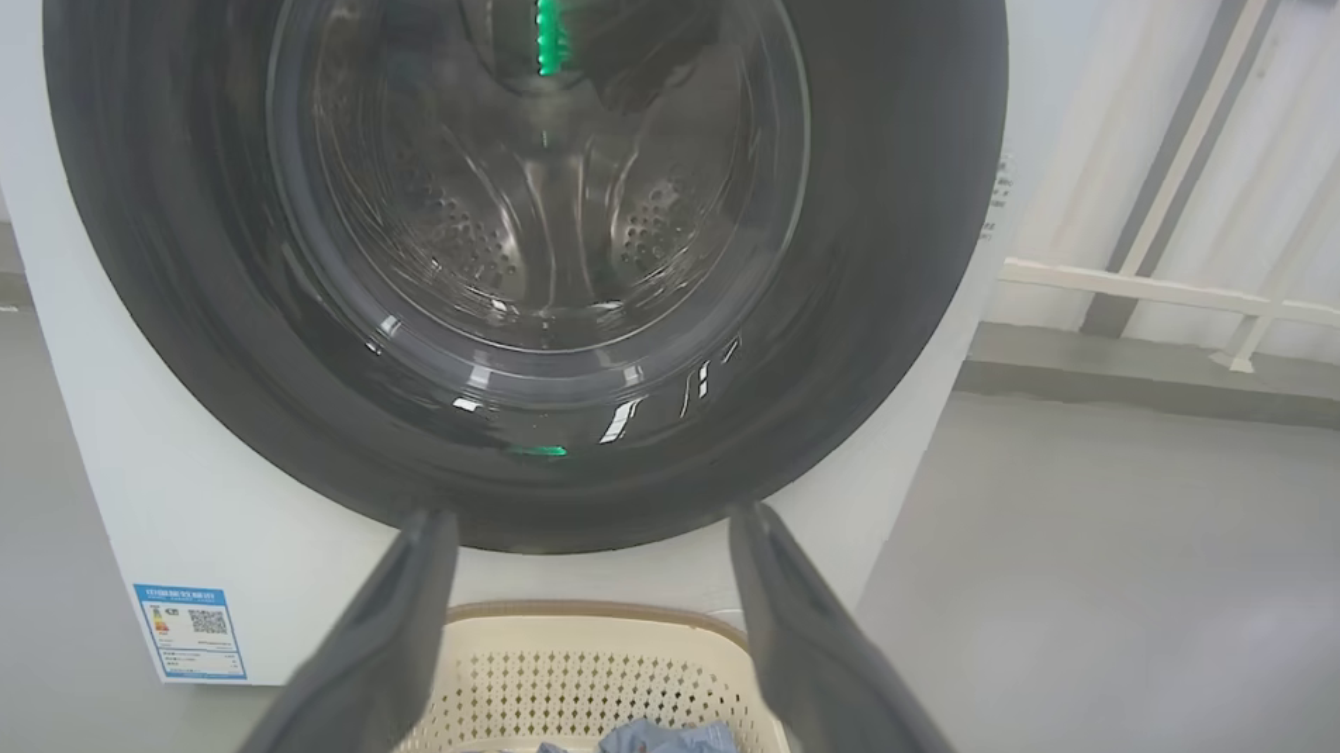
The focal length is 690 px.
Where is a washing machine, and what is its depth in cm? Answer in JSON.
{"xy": [503, 189], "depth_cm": 43.5}
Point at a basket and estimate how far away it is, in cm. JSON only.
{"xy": [559, 672], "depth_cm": 58.1}
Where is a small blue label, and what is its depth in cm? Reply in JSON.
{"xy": [190, 625], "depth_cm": 54.5}
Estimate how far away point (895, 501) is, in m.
0.534
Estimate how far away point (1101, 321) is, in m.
1.632
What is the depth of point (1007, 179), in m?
0.410
